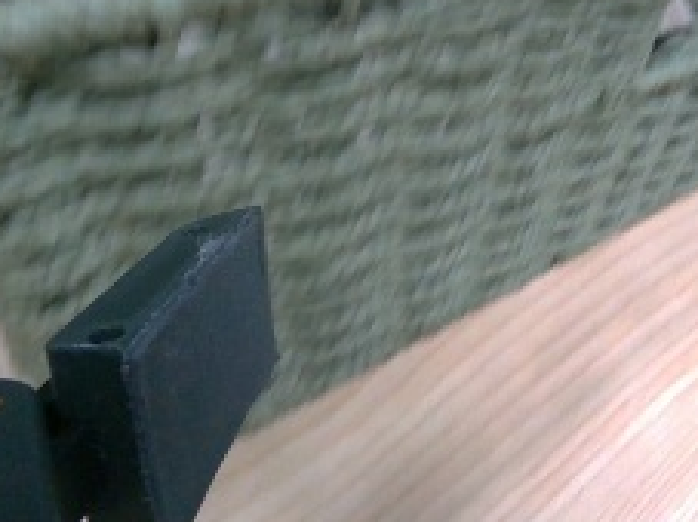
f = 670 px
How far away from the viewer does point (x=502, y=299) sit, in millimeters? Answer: 209
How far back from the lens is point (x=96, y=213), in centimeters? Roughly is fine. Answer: 11
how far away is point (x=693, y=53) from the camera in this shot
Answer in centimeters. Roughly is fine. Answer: 18
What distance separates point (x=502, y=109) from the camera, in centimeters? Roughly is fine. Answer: 14
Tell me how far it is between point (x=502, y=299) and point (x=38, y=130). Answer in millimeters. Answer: 146
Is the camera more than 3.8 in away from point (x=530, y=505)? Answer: yes
